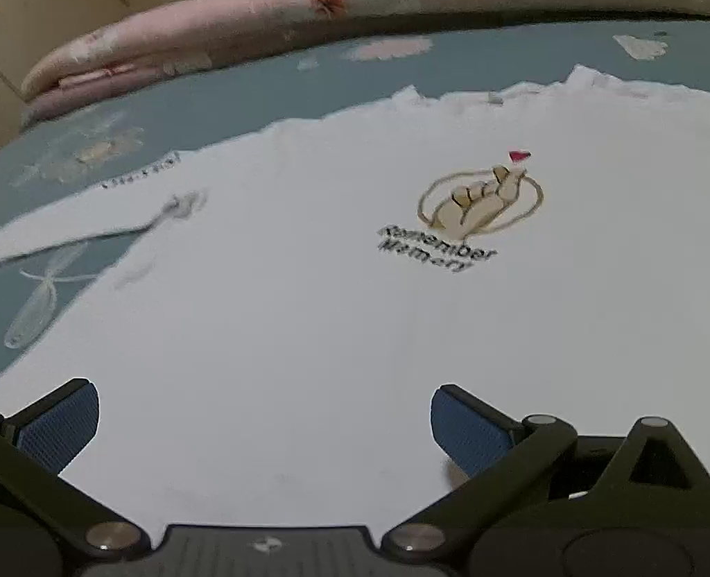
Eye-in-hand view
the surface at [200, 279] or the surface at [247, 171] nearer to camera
surface at [200, 279]
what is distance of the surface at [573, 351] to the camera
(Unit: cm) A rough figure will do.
19
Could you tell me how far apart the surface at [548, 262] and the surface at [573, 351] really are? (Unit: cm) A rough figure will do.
6
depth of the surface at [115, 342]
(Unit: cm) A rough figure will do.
26
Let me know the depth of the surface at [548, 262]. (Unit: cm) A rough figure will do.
24
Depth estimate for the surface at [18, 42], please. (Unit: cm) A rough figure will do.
163
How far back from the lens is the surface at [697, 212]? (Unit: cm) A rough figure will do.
24
